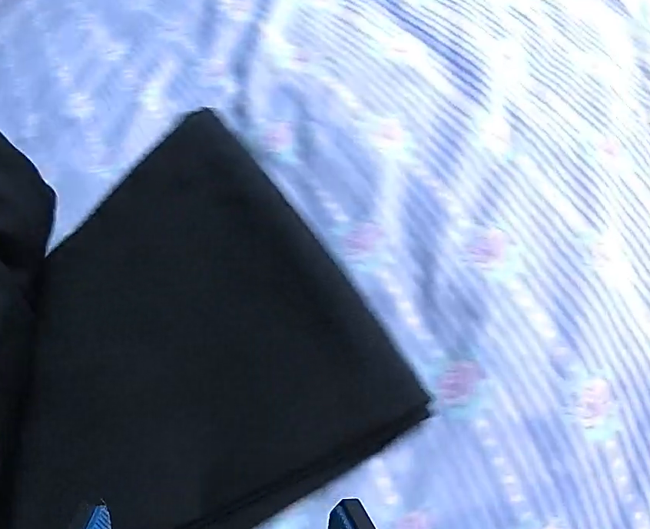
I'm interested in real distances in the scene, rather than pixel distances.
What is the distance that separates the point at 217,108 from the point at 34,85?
0.248 m

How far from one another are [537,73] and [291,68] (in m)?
0.152

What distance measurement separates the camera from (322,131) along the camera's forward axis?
0.262 metres

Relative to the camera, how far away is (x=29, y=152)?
34.6 cm

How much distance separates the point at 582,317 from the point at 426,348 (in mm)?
78

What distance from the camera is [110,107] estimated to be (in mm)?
330

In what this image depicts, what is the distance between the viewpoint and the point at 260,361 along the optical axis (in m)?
0.224

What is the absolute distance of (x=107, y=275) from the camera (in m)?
0.265

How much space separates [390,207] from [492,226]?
51mm

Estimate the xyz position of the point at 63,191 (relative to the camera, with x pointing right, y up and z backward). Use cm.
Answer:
(-18.9, 6.4, -31.1)

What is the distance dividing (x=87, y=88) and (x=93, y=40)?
0.245ft

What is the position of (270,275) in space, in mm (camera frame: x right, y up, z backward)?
(-27, -6, -238)

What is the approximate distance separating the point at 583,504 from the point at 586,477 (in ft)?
0.039

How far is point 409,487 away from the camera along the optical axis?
0.190 m

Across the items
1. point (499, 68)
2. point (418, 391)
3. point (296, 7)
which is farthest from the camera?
point (296, 7)

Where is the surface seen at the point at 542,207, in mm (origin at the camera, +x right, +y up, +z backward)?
(108, 33, -216)

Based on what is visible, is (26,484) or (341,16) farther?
(341,16)

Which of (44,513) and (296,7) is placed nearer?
(44,513)

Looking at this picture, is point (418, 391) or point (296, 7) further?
point (296, 7)

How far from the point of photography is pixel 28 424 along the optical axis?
242 mm

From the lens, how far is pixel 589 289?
199 millimetres

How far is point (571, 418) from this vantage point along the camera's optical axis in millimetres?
185

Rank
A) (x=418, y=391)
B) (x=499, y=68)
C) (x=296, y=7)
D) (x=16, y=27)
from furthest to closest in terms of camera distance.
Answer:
(x=16, y=27) > (x=296, y=7) > (x=499, y=68) > (x=418, y=391)
